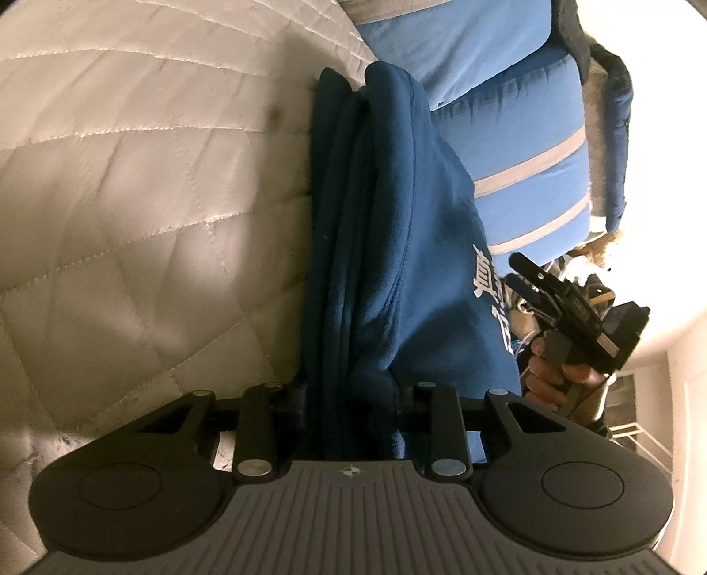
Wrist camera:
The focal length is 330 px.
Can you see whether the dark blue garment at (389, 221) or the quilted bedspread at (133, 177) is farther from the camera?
The dark blue garment.
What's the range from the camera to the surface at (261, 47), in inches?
6.2 in.
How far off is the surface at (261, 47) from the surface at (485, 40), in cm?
34.9 cm.
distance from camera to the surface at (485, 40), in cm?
32.0 cm.
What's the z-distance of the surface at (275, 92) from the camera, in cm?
16.3 cm.
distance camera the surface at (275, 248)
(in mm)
146 mm.
